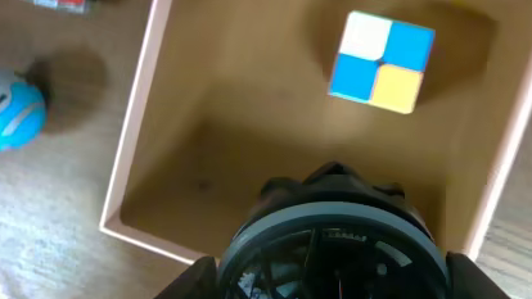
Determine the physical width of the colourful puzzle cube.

5.0 cm

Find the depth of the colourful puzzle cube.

24.3 cm

